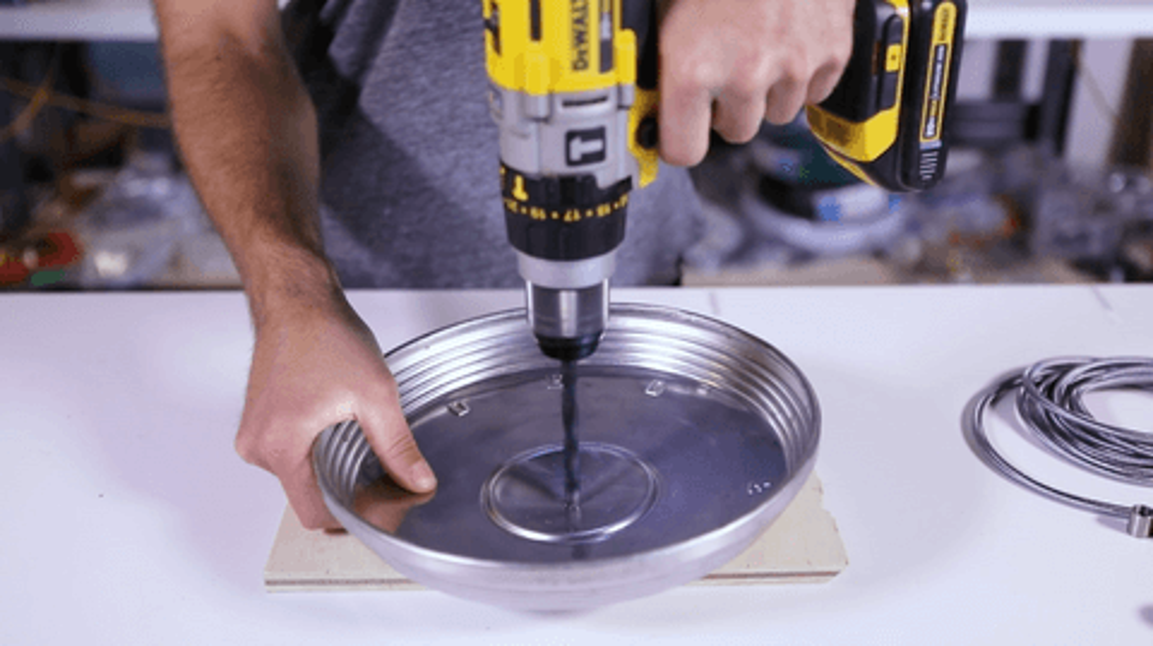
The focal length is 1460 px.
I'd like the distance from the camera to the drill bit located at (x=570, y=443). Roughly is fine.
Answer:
~72 cm.
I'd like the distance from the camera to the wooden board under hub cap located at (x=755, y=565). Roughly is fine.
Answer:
~71 cm.
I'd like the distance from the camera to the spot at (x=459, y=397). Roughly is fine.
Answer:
~79 cm.
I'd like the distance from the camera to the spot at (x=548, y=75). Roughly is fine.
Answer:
~61 cm.
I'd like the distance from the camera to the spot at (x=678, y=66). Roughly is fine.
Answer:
~66 cm.
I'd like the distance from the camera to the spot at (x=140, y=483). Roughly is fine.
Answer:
~78 cm.
